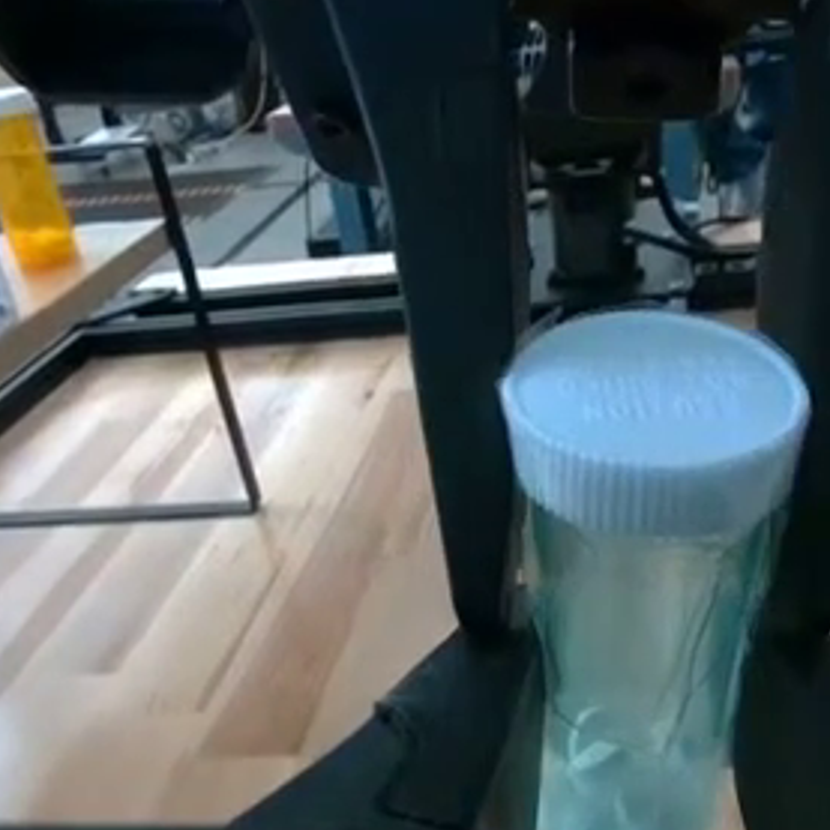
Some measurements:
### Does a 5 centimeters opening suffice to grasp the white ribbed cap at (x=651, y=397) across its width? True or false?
True

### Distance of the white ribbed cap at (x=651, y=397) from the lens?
87 millimeters

